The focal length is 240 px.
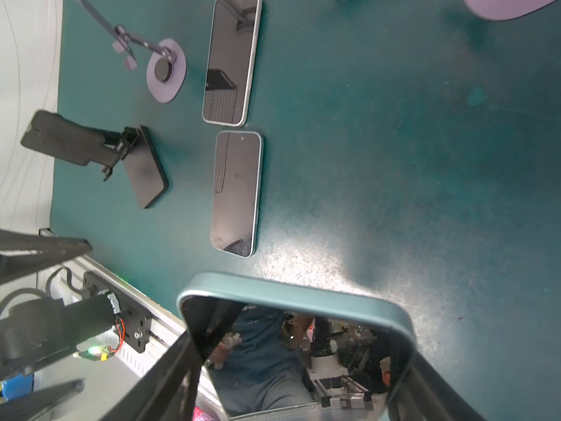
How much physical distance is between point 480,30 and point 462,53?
1.9 cm

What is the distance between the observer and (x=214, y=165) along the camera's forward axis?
0.318 meters

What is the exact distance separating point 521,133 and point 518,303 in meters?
0.128

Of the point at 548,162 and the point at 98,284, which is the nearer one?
the point at 548,162

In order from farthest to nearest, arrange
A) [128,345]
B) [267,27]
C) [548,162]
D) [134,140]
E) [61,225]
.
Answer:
[61,225]
[128,345]
[134,140]
[267,27]
[548,162]

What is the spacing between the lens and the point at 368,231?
236mm

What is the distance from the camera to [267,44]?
27.9 cm

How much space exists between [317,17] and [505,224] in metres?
0.259

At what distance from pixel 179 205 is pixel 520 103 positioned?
399mm

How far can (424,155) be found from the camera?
0.684 feet

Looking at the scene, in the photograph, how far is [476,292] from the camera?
196 millimetres

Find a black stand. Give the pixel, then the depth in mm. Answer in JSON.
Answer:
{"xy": [146, 171], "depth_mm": 386}

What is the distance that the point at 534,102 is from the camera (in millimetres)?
170

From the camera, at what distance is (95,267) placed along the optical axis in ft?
1.587

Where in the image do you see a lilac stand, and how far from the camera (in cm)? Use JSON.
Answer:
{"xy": [166, 71], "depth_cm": 35.4}

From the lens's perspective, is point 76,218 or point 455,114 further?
point 76,218

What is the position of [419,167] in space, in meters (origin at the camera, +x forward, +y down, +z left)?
(0.211, -0.037, -0.129)

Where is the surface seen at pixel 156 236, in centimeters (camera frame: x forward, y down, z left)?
(39.6, 3.9, 20.1)

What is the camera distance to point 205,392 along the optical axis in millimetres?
74
